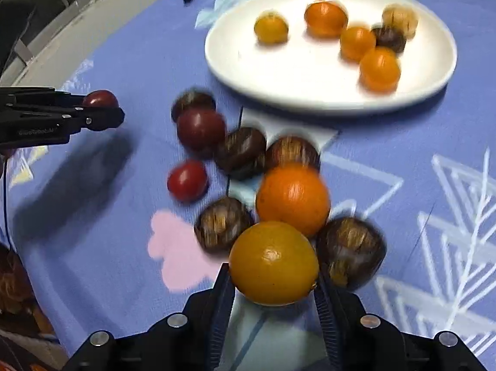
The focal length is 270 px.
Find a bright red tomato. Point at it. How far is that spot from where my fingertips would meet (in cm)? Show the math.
Where the fingertips would meet: at (277, 276), depth ≈ 12.9 cm
Bright red tomato: at (187, 181), depth ≈ 18.0 cm
Ahead = object depth - fingertip depth = 18.0 - 12.9 = 5.1 cm
Right of the fingertips ≈ -6.3 cm
Down from the fingertips ≈ -5.2 cm
Straight-line distance = sqrt(ahead^2 + right^2 + down^2) = sqrt(5.1^2 + (-6.3)^2 + (-5.2)^2) = 9.6 cm
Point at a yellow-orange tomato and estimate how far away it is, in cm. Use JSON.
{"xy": [380, 71], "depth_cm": 17.9}
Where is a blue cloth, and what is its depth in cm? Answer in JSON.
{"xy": [488, 187], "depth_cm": 15.7}
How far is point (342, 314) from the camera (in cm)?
7.8
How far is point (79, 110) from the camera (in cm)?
15.1
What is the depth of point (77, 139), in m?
0.266
